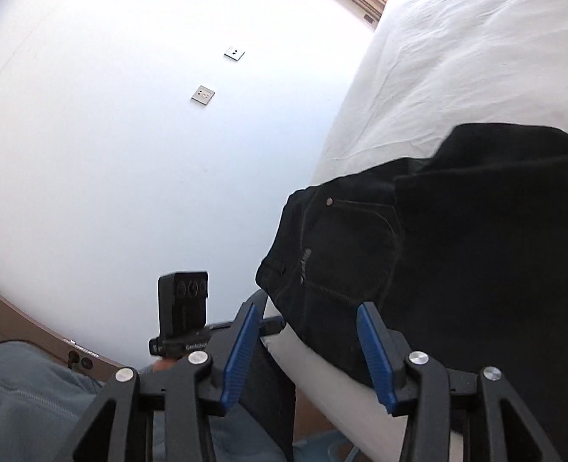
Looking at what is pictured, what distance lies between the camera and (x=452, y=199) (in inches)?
7.09

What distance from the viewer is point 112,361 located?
0.891m

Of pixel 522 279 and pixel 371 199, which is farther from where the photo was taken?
pixel 371 199

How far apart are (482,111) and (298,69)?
1331mm

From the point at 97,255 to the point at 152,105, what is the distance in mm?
714

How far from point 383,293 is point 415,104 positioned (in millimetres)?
275

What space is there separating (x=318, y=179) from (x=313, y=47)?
1.339 meters

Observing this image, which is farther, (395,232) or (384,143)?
(384,143)

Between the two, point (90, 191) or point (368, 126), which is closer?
point (368, 126)

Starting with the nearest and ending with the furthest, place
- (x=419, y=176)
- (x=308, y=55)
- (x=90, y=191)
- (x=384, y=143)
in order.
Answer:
(x=419, y=176), (x=384, y=143), (x=90, y=191), (x=308, y=55)

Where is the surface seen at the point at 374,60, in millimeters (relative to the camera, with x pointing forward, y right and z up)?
(505, 207, 414)

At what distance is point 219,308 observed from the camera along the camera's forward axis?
1121 mm

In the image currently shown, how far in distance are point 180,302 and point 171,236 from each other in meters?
0.903

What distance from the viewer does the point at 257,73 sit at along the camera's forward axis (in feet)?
3.843

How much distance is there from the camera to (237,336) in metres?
0.091

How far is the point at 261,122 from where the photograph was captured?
1.182m

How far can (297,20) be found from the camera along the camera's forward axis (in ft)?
4.182

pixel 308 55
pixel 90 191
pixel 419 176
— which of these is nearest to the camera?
pixel 419 176

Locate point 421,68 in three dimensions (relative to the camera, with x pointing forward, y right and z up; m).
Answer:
(0.328, 0.222, 0.276)

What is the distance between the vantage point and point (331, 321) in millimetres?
268

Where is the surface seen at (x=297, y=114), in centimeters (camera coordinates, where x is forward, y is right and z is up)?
(126.1, 6.0, 60.4)

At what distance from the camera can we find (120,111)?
94.2cm

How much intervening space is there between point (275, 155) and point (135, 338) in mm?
1088
